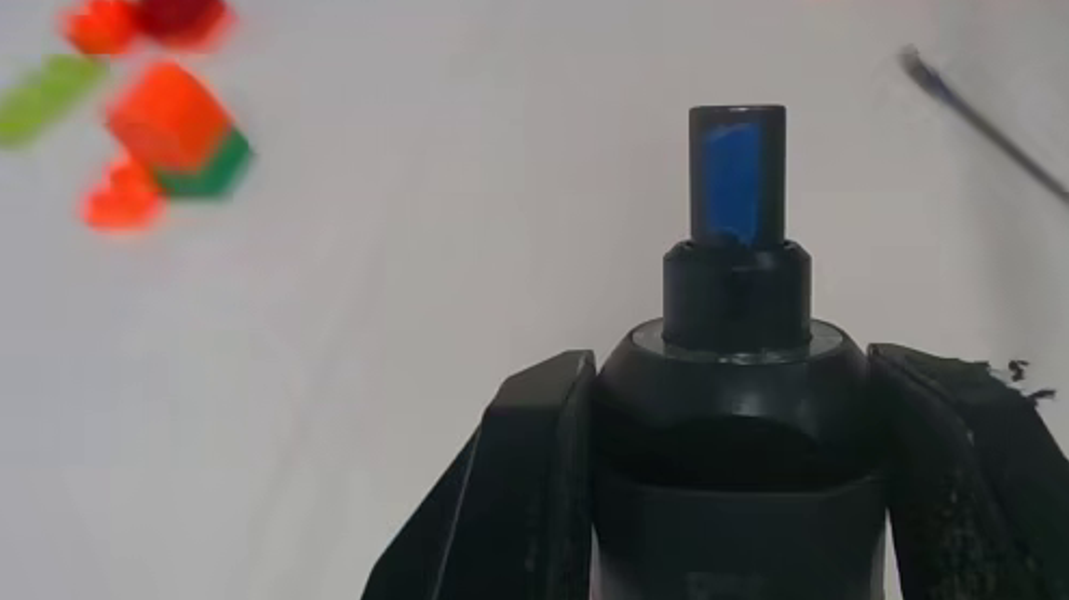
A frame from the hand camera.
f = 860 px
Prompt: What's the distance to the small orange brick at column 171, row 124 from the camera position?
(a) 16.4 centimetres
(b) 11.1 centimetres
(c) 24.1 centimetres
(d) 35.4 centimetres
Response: (d) 35.4 centimetres

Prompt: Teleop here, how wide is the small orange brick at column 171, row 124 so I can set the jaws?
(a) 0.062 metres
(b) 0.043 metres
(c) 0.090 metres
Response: (b) 0.043 metres

